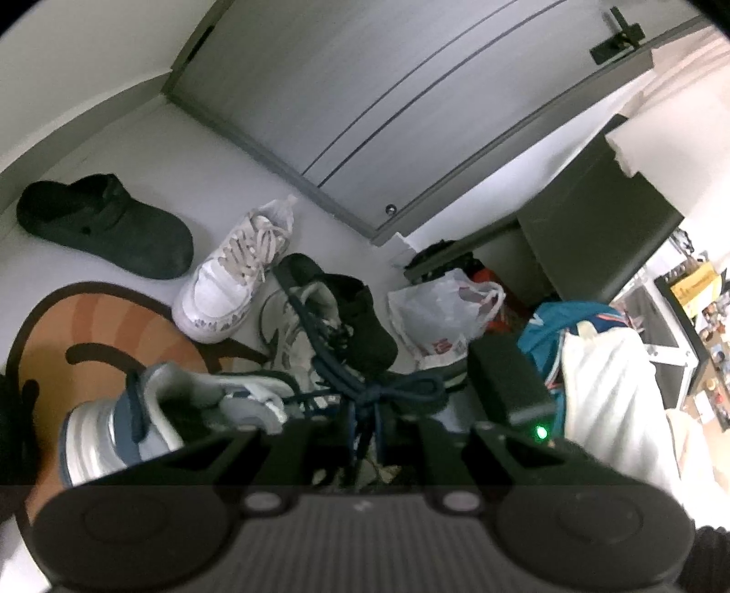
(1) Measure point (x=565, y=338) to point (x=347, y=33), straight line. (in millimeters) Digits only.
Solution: 745
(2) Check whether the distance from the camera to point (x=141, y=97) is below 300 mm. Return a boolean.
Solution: False
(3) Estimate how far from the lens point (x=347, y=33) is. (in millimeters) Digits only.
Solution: 537
